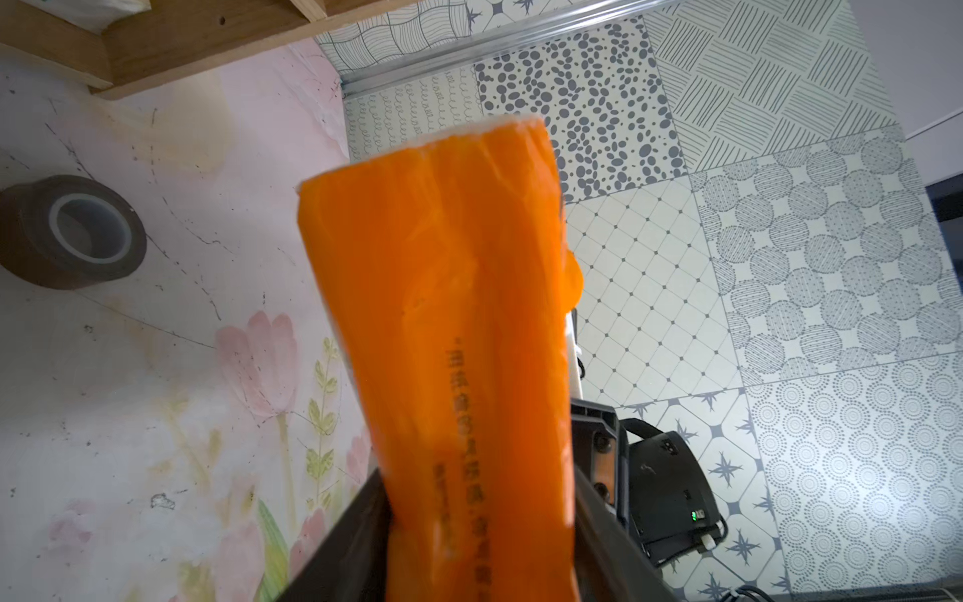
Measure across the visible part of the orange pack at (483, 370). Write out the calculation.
True span ≈ 4.3 cm
Edges: (360, 400), (565, 352)
Span in the image = √((565 − 360)² + (400 − 352)²) = 211 px
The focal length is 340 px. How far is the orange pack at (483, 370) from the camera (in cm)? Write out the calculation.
Depth = focal length × true span / span in the image = 340 × 4.3 / 211 = 6.9 cm
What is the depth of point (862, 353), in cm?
53.7
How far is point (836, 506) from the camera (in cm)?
52.9
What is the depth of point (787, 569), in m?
0.534
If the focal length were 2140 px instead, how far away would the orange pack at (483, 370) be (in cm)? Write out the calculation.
Depth = focal length × true span / span in the image = 2140 × 4.3 / 211 = 43.6 cm
